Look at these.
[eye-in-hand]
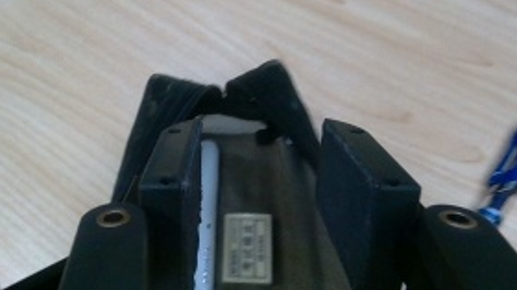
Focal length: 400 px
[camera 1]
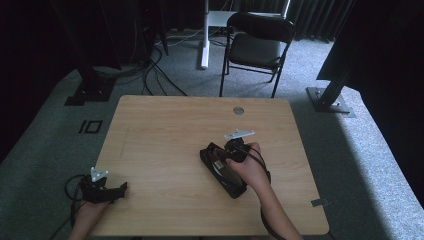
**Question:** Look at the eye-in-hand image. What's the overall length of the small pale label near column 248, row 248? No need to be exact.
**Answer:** 3 centimetres.

